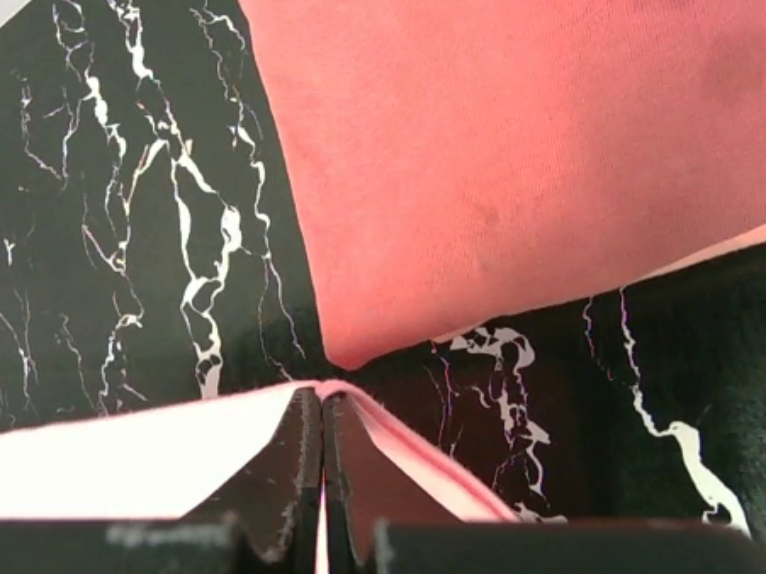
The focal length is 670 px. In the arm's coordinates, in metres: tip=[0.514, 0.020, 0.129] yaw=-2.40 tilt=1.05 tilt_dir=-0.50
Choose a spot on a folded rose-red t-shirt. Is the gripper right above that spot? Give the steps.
Folded rose-red t-shirt: pixel (544, 109)
Going straight down, the gripper lands at: (475, 396)
Gap right in the image ~ 0.046 m
Gap up in the image ~ 0.068 m
Image right, in the arm's axes = (cos(yaw), sin(yaw)) = (cos(-2.40), sin(-2.40)) = (-0.737, -0.675)
Image up, in the arm's axes = (-sin(yaw), cos(yaw)) = (0.675, -0.737)
Move = gap right * image right + gap up * image up = 0.046 * (-0.737, -0.675) + 0.068 * (0.675, -0.737) = (0.012, -0.081) m
Target = tip + move = (0.514, 0.020) + (0.012, -0.081) = (0.526, -0.061) m
Length of the move = sqrt(0.012**2 + (-0.081)**2) = 0.082 m
Lined up (within 0.02 m)? 0.082 >= 0.02, so no
